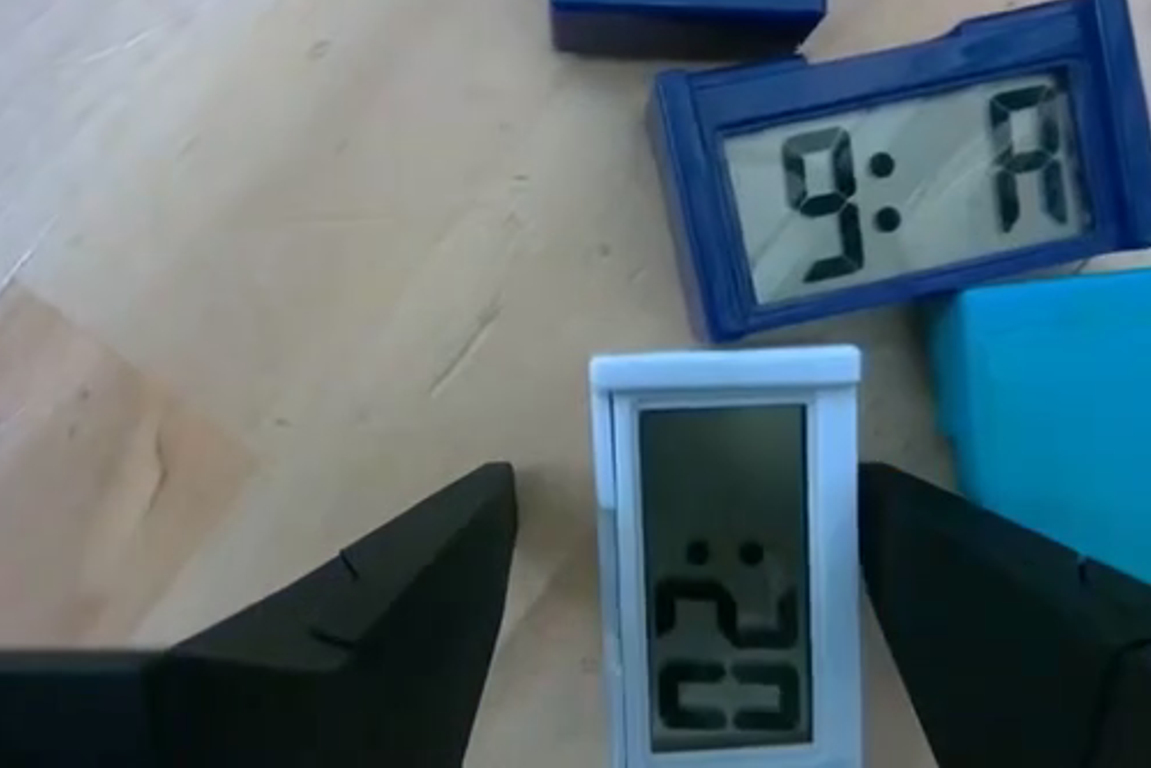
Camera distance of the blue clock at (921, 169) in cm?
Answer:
9.7 cm
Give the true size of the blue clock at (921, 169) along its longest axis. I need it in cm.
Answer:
6.2 cm
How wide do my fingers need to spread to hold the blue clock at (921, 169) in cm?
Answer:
3.1 cm
